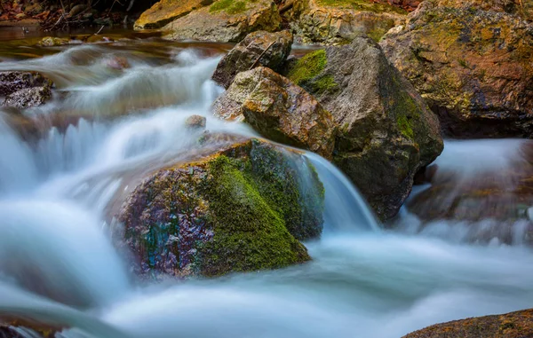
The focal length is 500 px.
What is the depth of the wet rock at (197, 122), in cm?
494.5
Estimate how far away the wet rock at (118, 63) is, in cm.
764.1
